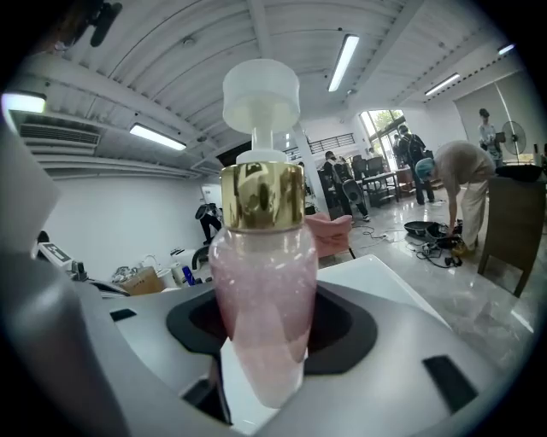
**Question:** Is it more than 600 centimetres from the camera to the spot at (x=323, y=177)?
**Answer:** No.

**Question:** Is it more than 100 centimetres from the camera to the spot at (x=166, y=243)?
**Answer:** Yes.

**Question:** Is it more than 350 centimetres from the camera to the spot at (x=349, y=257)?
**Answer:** No.

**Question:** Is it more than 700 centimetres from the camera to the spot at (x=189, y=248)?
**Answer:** No.

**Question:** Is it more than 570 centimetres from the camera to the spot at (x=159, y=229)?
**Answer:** No.

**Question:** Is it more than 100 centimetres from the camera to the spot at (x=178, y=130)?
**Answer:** Yes.

